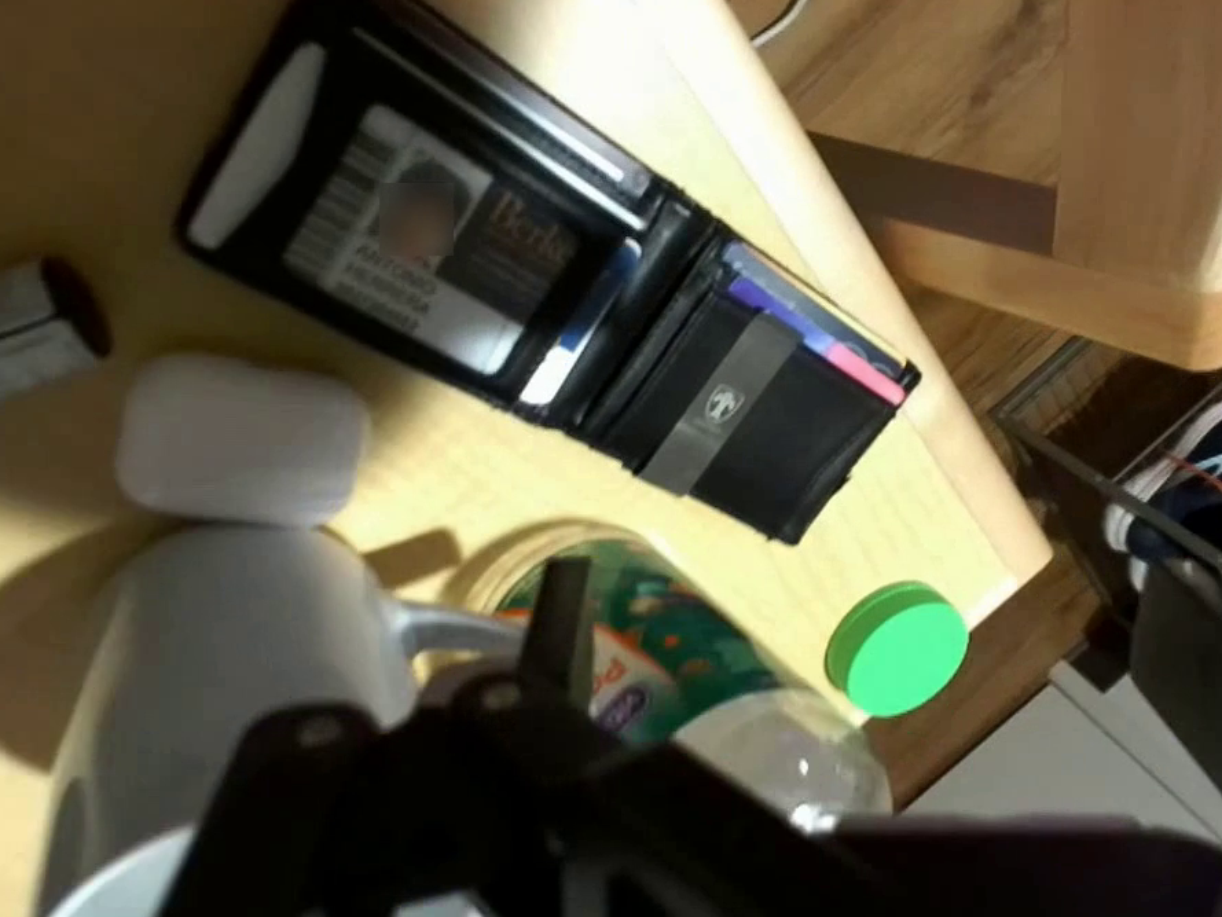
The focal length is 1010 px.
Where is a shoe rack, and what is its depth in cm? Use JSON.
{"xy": [1096, 418], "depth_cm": 157.1}
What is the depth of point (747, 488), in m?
0.351
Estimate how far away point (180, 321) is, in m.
0.261
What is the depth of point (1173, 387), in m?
1.518
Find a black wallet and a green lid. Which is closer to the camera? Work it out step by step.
Black wallet: at (411, 198), depth ≈ 26.0 cm
Green lid: at (901, 638), depth ≈ 41.4 cm
Compare the depths: 26.0 < 41.4
Answer: black wallet
